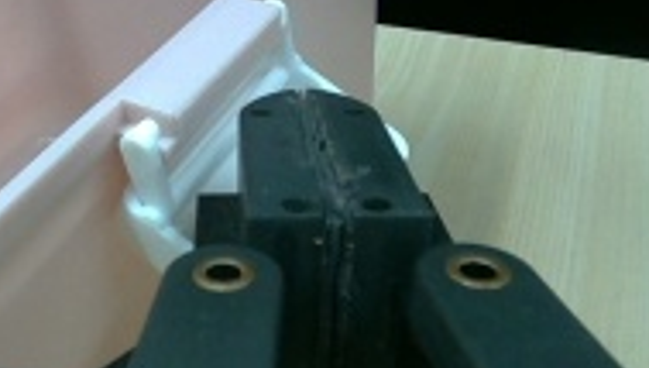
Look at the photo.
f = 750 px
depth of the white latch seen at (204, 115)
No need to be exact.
About 9 cm.
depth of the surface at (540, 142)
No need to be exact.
About 30 cm.
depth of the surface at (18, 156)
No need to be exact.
About 30 cm.
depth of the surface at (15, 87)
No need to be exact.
About 29 cm.
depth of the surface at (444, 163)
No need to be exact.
About 29 cm.
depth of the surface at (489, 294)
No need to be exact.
About 7 cm.
